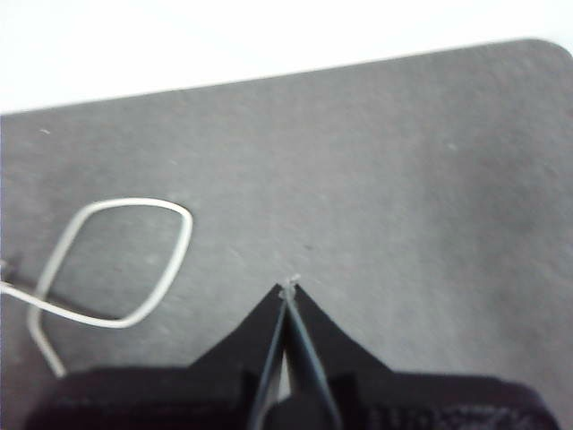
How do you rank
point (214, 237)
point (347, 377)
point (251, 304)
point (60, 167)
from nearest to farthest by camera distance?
point (347, 377)
point (251, 304)
point (214, 237)
point (60, 167)

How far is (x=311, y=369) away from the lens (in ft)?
0.287

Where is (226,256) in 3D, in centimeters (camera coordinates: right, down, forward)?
(-7.8, 5.0, 47.1)

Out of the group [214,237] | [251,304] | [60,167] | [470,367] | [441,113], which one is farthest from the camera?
[60,167]

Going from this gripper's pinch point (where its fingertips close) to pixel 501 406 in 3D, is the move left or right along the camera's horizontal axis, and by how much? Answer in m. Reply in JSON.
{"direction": "right", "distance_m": 0.028}

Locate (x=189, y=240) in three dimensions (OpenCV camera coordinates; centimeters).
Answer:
(-12.5, 3.2, 48.6)

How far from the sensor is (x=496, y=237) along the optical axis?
0.440 m

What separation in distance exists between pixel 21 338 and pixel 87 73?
0.351m

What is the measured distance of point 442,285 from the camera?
16.72 inches

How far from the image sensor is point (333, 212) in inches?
18.86

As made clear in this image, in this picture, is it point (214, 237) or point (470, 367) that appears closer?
point (470, 367)

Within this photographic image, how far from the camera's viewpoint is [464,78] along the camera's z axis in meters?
0.544

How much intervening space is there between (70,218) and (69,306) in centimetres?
11.9

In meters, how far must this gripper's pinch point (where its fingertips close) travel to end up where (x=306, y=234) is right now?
0.338

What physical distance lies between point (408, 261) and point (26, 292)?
44.5 cm

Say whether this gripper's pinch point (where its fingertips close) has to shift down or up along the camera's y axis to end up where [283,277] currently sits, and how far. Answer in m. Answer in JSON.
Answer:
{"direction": "down", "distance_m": 0.045}

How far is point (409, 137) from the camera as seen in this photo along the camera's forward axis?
51.4 centimetres

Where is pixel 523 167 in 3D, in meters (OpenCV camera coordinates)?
(0.269, -0.055, 0.475)

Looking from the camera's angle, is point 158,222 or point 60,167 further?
point 60,167

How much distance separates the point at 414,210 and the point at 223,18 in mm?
326

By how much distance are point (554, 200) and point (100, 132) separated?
1.936ft

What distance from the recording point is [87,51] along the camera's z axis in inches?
20.73

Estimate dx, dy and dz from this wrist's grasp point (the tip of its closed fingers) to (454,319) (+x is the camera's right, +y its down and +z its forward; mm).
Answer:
(162, 81, 274)

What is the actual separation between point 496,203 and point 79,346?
0.489 metres

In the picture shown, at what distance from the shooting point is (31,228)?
52.0cm

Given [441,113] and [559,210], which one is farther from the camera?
[441,113]

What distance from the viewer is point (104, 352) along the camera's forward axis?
43.6 cm
